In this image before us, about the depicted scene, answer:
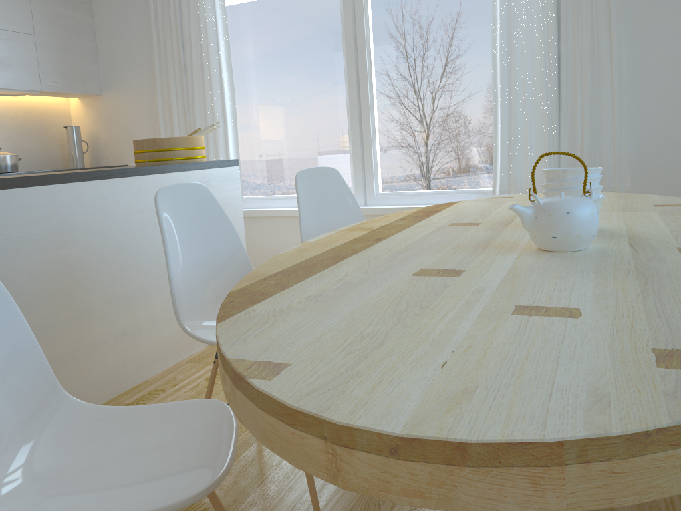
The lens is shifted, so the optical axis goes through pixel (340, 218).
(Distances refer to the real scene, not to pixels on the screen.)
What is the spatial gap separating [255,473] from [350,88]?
2.92 meters

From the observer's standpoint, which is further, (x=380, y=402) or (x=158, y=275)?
(x=158, y=275)

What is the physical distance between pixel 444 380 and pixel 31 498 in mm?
727

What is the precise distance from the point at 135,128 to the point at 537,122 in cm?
321

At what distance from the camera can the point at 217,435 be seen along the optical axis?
3.56 ft

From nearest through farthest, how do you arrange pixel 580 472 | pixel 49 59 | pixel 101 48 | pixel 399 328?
pixel 580 472
pixel 399 328
pixel 49 59
pixel 101 48

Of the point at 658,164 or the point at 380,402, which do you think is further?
the point at 658,164

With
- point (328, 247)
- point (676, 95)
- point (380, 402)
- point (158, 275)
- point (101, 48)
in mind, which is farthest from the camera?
point (101, 48)

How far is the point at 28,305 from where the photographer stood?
6.93 ft

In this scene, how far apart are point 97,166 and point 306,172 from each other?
333cm

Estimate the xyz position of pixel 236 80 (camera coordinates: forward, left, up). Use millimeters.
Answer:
(4570, 808, 1067)

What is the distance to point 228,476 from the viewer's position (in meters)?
1.81

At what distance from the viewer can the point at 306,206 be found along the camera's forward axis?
95.8 inches

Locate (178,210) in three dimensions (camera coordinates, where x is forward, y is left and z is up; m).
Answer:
(1.80, 0.50, 0.02)

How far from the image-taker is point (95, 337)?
239 cm

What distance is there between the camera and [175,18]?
4526 millimetres

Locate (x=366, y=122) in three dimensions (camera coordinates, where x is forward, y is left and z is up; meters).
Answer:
(4.15, -0.19, 0.67)

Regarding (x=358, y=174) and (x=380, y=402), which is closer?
(x=380, y=402)

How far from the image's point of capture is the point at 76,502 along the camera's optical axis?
922mm

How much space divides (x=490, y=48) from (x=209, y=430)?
10.8ft

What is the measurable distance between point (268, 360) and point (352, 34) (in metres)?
3.69

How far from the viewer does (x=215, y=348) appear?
9.86 ft

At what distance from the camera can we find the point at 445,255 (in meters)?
1.29
